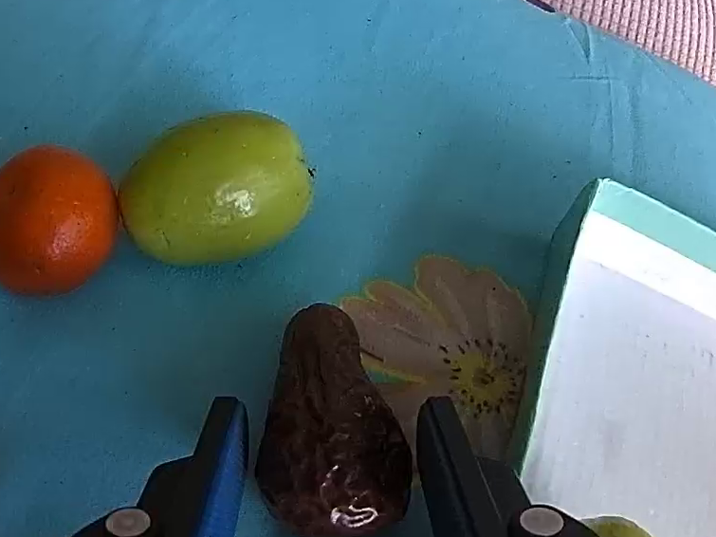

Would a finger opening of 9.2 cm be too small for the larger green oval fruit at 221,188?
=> No
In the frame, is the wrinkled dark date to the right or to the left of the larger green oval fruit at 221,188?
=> Right
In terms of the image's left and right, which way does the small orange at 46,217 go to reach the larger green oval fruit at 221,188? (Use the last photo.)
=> Right
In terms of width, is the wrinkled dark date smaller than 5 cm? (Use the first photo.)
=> Yes
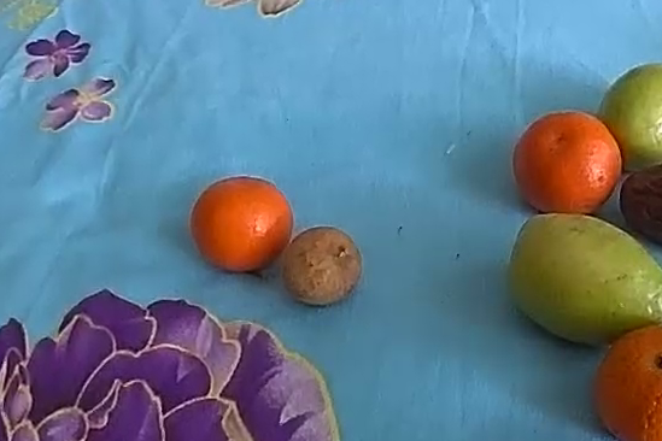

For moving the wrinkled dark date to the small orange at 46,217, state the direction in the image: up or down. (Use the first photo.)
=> Up
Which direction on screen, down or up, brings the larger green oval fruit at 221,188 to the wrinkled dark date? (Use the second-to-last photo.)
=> Down
